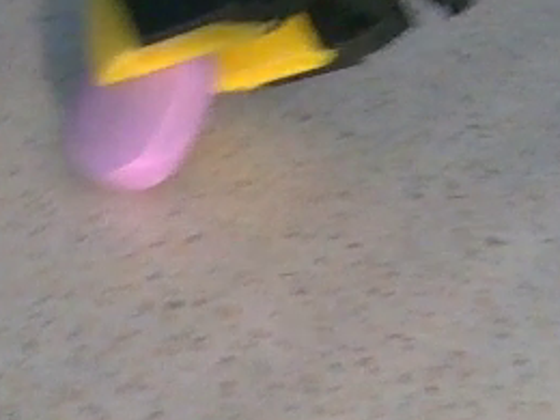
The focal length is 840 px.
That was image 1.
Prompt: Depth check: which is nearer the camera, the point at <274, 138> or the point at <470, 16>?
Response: point at <274, 138>

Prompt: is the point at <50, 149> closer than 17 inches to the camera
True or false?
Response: true

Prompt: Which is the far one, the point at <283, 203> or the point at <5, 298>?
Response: point at <283, 203>

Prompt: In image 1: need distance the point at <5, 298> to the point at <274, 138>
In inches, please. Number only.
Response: 4.5

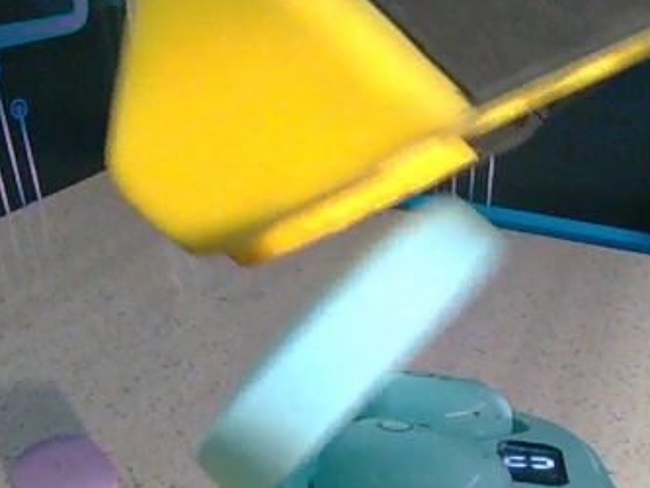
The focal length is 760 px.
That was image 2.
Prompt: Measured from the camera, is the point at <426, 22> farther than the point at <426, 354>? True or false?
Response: false

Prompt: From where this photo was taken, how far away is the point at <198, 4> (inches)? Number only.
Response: 2.8

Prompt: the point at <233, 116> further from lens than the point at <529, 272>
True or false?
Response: false

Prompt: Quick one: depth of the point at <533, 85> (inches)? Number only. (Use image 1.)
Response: 13.9

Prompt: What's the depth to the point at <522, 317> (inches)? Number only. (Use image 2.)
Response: 20.9

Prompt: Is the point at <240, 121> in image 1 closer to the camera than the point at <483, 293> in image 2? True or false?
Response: true

